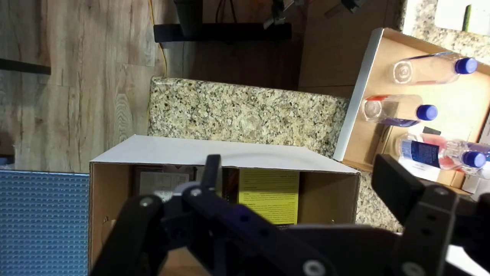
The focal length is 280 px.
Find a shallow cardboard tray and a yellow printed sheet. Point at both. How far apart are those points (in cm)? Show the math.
Shallow cardboard tray: pixel (356, 99), depth: about 66.7 cm
Yellow printed sheet: pixel (270, 195), depth: about 64.7 cm
Offset across the image: about 30.3 cm
Depth offset = 66.7 - 64.7 = 2.0 cm
Total distance = sqrt(offset across the image^2 + depth offset^2) = sqrt(30.3^2 + 2.0^2) = 30.4 cm
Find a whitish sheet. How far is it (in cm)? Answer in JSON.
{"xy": [160, 184], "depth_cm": 60.6}
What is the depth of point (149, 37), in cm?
136.9
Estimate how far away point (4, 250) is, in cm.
127.2
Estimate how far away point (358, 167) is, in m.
0.690
